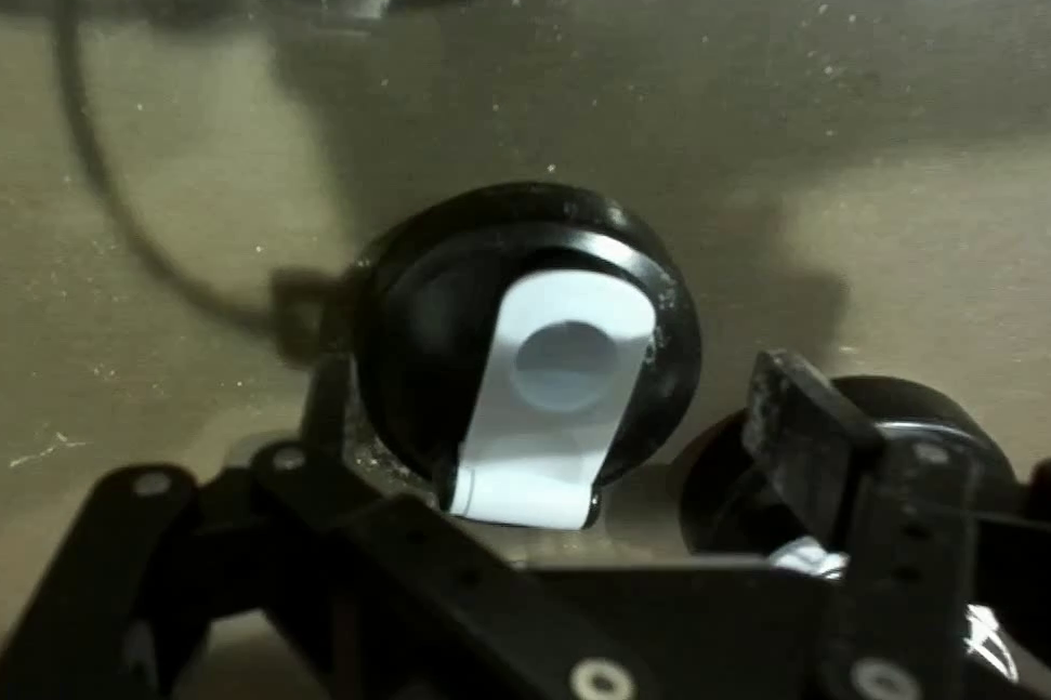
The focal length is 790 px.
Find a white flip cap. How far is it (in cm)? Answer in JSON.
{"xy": [576, 317], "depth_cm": 17.6}
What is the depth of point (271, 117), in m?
0.203
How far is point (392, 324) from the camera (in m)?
0.201
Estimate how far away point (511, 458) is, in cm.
19.8
